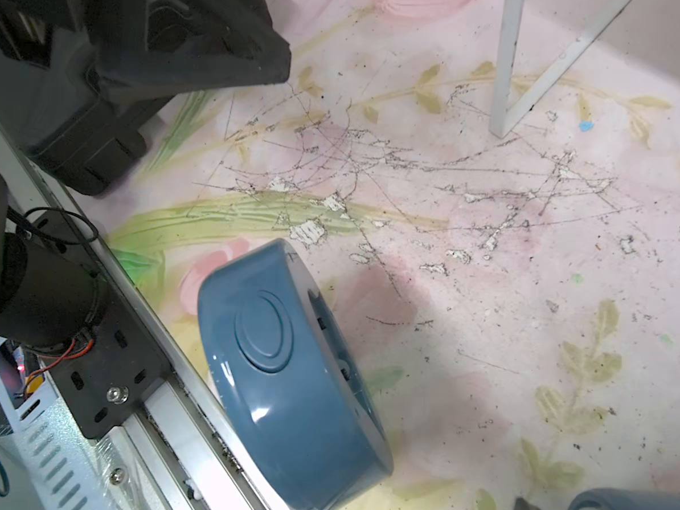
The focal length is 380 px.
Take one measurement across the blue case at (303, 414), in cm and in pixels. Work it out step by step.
Actual size ≈ 10.4 cm
Edge pixels: (231, 262), (345, 502)
Size in pixels = √((345 − 231)² + (502 − 262)²) = 266 px
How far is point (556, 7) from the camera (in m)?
0.33
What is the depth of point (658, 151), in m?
0.27
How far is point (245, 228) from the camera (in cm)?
30.8
